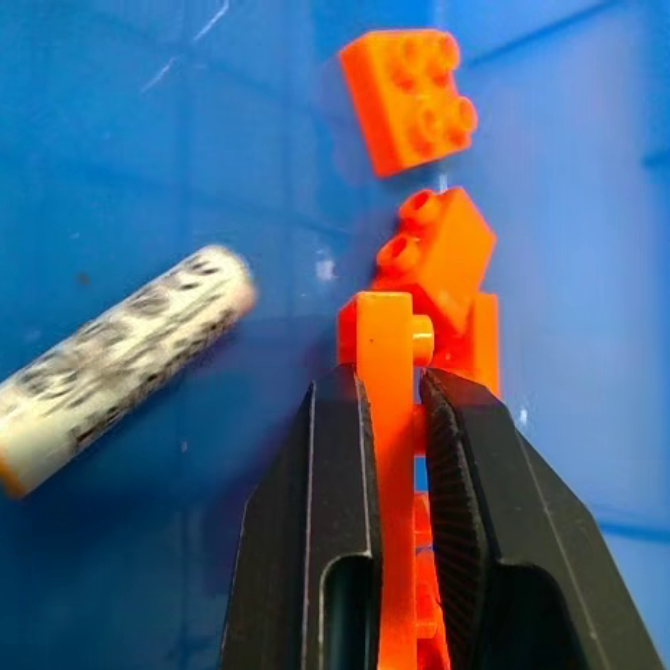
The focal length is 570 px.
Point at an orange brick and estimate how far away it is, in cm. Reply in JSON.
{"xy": [414, 118], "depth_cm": 13.4}
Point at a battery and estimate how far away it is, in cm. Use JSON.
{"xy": [53, 409], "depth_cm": 8.1}
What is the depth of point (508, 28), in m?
0.139
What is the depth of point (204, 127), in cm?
11.4
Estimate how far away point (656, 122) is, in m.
0.122
